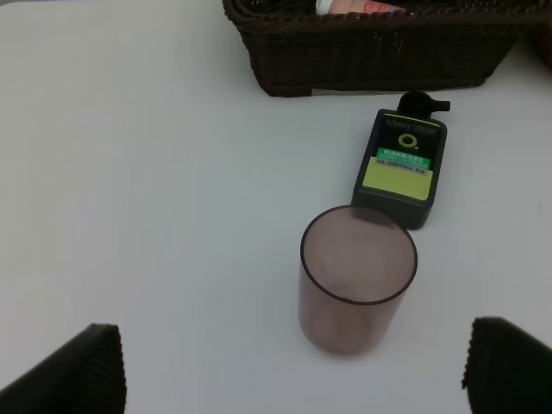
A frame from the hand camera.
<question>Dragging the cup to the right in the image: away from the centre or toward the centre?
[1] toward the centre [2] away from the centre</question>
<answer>[2]</answer>
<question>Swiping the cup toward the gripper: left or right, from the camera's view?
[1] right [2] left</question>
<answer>[2]</answer>
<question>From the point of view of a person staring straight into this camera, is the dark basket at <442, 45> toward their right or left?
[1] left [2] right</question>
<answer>[1]</answer>
